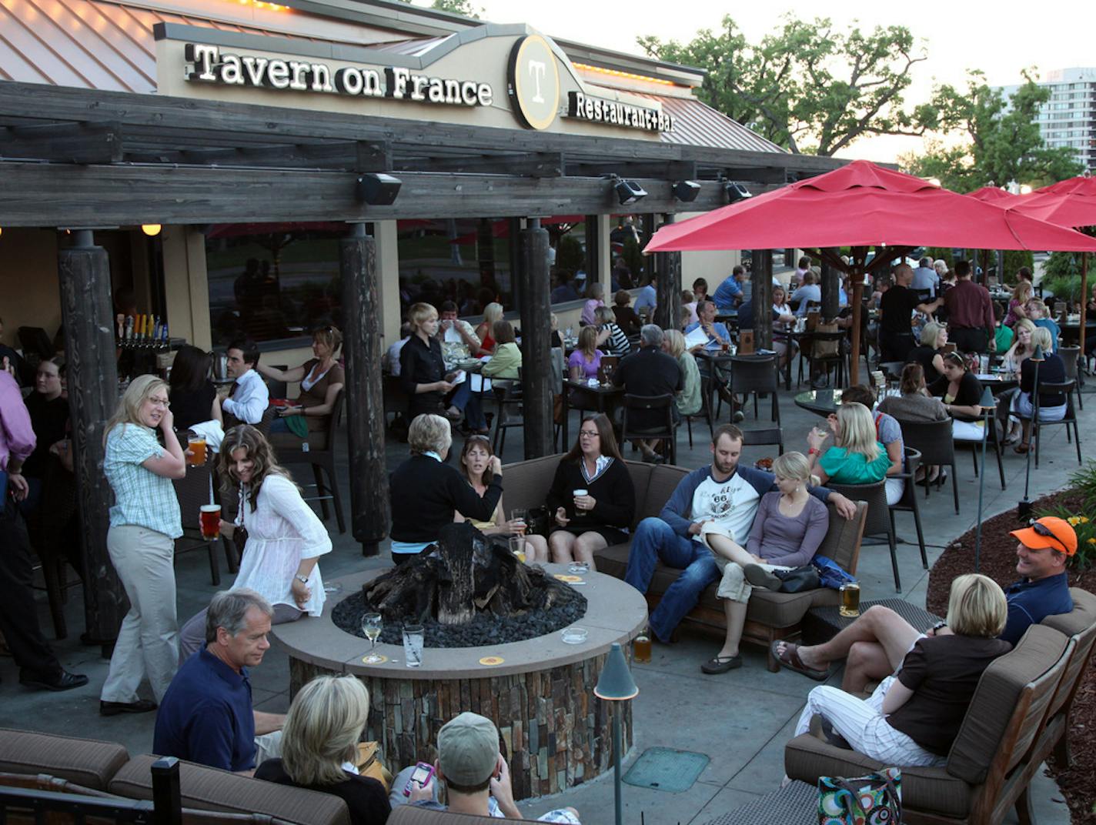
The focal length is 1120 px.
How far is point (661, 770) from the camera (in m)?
5.17
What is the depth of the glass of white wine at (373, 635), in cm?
503.5
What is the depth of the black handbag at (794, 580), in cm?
632.0
